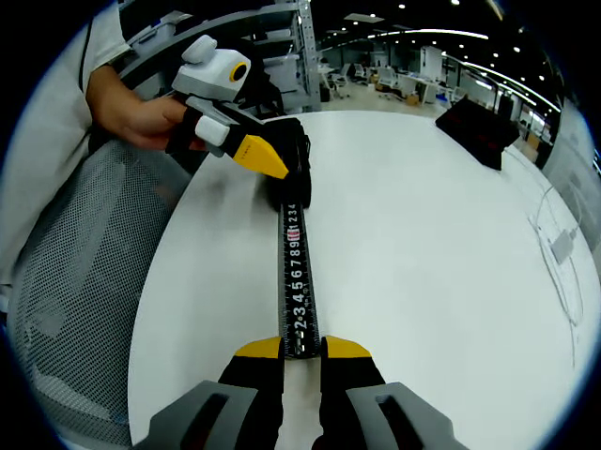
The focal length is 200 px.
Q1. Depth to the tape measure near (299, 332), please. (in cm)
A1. 11.2

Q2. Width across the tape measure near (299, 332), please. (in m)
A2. 0.024

